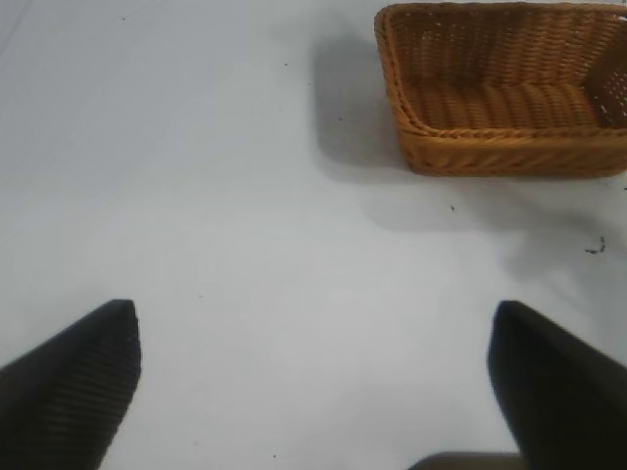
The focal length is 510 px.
Tell me the distance between the camera and the basket seen at (505, 93). I need it in centimeters. Roughly is fine. Tell me briefly.

About 51 cm.

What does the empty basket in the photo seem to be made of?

Woven wicker or rattan

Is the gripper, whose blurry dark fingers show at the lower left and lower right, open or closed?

Open

What distance is the spot at pixel (94, 185) from the camera at (centimeters)? Roughly is fine. Tell me briefly.

41 cm.

Ranking the spot at pixel (157, 126) and the spot at pixel (72, 291) by distance from the camera, which comes out farther? Tell me briefly.

The spot at pixel (157, 126) is further.

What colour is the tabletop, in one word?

White

